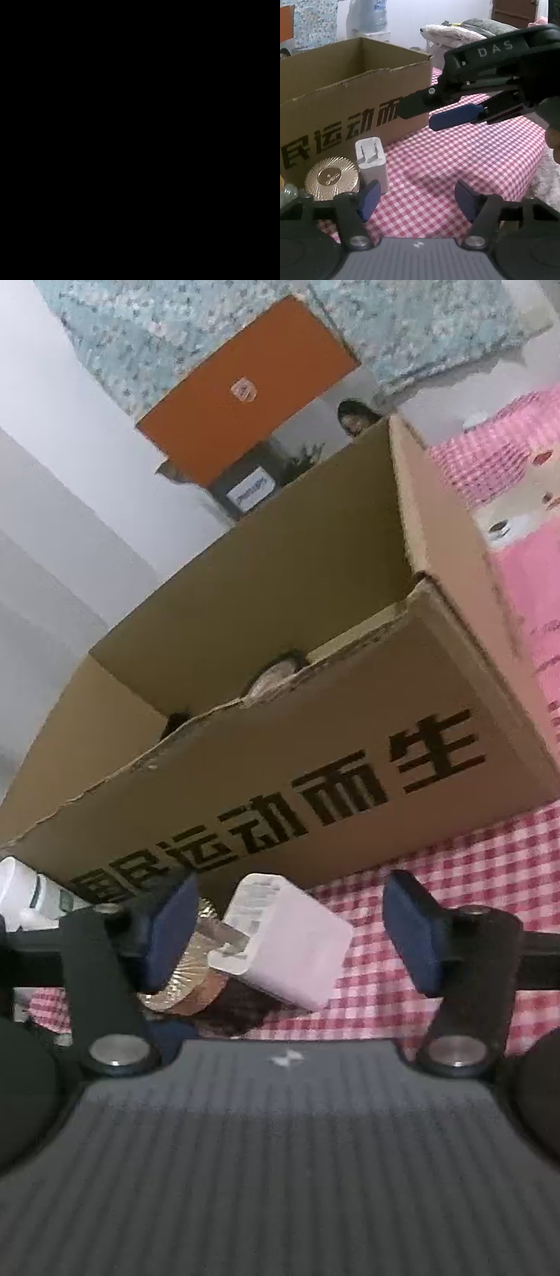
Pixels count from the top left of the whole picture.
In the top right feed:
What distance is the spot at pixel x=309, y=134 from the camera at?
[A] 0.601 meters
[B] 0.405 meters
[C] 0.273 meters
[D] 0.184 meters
D

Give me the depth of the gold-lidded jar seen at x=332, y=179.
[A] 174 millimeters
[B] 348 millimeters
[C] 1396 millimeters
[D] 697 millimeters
A

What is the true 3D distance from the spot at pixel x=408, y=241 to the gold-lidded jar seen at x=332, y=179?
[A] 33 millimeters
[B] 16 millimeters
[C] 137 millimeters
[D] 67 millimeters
C

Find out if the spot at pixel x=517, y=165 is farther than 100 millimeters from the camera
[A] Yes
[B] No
A

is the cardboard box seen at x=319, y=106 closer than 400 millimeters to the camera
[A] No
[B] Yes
B

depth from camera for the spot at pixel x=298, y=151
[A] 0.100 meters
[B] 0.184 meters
B

